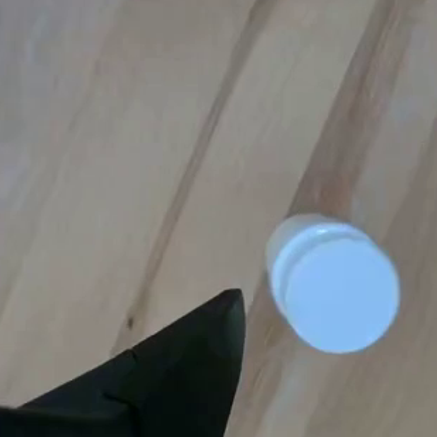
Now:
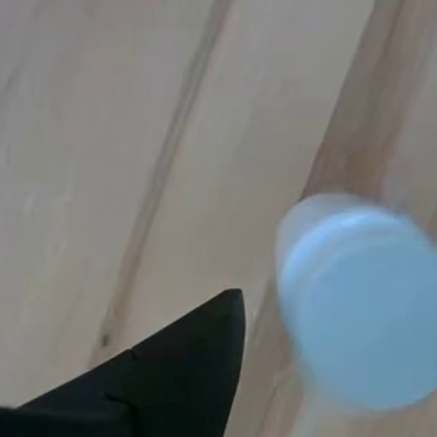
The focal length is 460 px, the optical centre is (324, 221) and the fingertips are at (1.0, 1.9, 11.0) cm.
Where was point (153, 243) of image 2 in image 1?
[173, 247]
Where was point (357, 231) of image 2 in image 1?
[326, 235]
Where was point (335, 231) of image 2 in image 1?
[311, 238]
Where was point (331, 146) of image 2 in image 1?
[310, 180]
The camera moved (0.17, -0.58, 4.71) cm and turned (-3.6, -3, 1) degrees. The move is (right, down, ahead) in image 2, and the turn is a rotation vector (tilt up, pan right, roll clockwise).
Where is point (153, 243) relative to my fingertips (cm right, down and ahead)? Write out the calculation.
Match in image 1: (173, 247)
Lens distortion: small
With the camera's turn undone = (173, 247) rotated by (3.6, 3, -1) degrees = (200, 220)
Disparity in x = 200 - 153 = 47 px
Pixels from centre = 200 - 324 = -124 px
Depth = (focal length * move right - pixels from centre * move ahead) / disparity = (460 * 0.17 - (-124) * 4.71) / 47 = (78.2 - (-584.04)) / 47 = 662.24 / 47 = 14.1 cm
Right of the camera = (x - centre x) * depth / focal length = (153 - 324) * 14.1 / 460 = -5.2 cm
Down from the camera = (y - centre y) * depth / focal length = (243 - 221) * 14.1 / 460 = 0.7 cm
From the fingertips = (right, down, depth) - fingertips = (-5.2, 0.7, 14.1) - (1.0, 1.9, 11.0) = (-6.2, -1.2, 3.1) cm
Would closing now pinch that exact spot? no
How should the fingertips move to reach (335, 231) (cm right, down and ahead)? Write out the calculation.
Match in image 1: (311, 238)
Lens distortion: small
With the camera's turn undone = (311, 238) rotated by (3.6, 3, -1) degrees = (335, 209)
Disparity in y = 209 - 231 = -22 px
Pixels from centre = 209 - 221 = -12 px
Depth = (focal length * move down - pixels from centre * move ahead) / disparity = (460 * (-0.58) - (-12) * 4.71) / (-22) = (-266.8 - (-56.52)) / (-22) = -210.28 / (-22) = 9.6 cm
Right of the camera = (x - centre x) * depth / focal length = (335 - 324) * 9.6 / 460 = 0.2 cm
Down from the camera = (y - centre y) * depth / focal length = (231 - 221) * 9.6 / 460 = 0.2 cm
From the fingertips = (right, down, depth) - fingertips = (0.2, 0.2, 9.6) - (1.0, 1.9, 11.0) = (-0.8, -1.7, -1.4) cm
Would closing now pinch that exact spot? no
